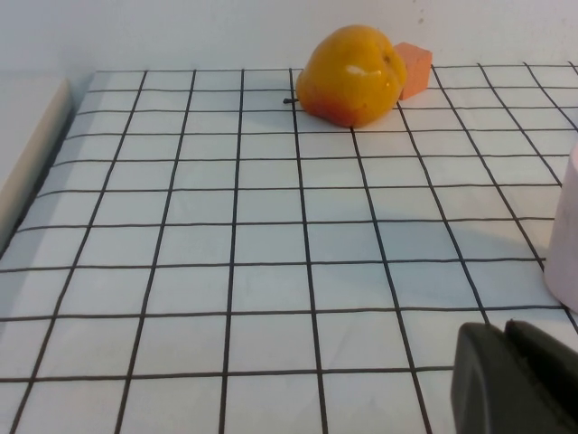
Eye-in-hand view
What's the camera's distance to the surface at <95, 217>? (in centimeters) About 39.0 cm from the camera.
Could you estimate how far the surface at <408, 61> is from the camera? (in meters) About 0.508 m from the camera.
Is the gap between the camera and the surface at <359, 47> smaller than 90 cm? yes
